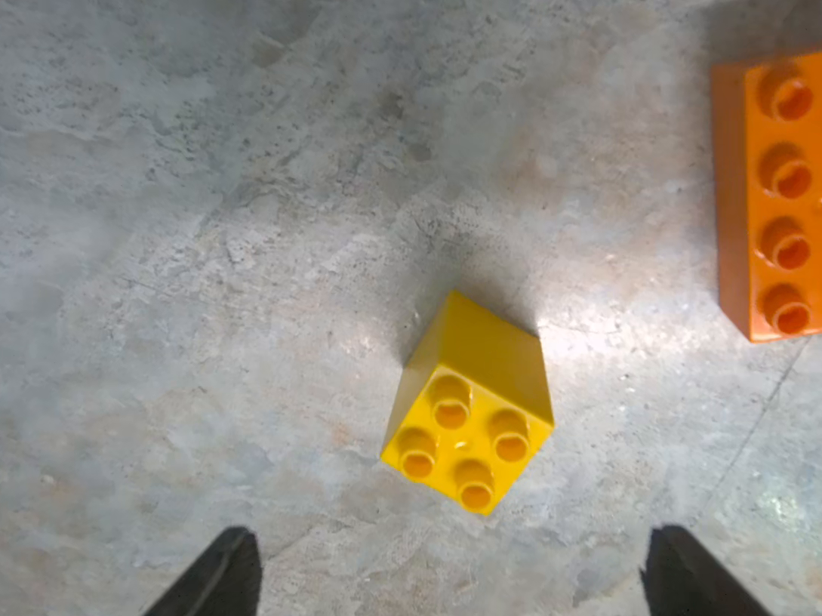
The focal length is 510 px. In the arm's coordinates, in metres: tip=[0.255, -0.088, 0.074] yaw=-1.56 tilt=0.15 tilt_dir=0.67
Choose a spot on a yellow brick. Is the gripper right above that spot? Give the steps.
Yellow brick: pixel (468, 431)
Spot straight below the gripper: (463, 441)
Error right in the picture ~ 0.001 m
Error up in the picture ~ 0.003 m
Picture right, in the arm's axes = (cos(yaw), sin(yaw)) = (cos(-1.56), sin(-1.56)) = (0.011, -1.000)
Picture up, in the arm's axes = (-sin(yaw), cos(yaw)) = (1.000, 0.011)
Move = error right * picture right + error up * picture up = 0.001 * (0.011, -1.000) + 0.003 * (1.000, 0.011) = (0.003, -0.001) m
Goal = tip + move = (0.255, -0.088) + (0.003, -0.001) = (0.258, -0.089) m
Length of the move = sqrt(0.003**2 + (-0.001)**2) = 0.003 m
Lined up (within 0.02 m)? 0.003 < 0.02, so yes
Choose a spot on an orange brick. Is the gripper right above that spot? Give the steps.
Orange brick: pixel (805, 113)
Spot straight below the gripper: (463, 441)
Error right in the picture ~ 0.070 m
Error up in the picture ~ 0.070 m
Picture right, in the arm's axes = (cos(yaw), sin(yaw)) = (cos(-1.56), sin(-1.56)) = (0.011, -1.000)
Picture up, in the arm's axes = (-sin(yaw), cos(yaw)) = (1.000, 0.011)
Move = error right * picture right + error up * picture up = 0.070 * (0.011, -1.000) + 0.070 * (1.000, 0.011) = (0.071, -0.069) m
Goal = tip + move = (0.255, -0.088) + (0.071, -0.069) = (0.326, -0.157) m
Length of the move = sqrt(0.071**2 + (-0.069)**2) = 0.099 m
Lined up (within 0.02 m)? 0.099 >= 0.02, so no
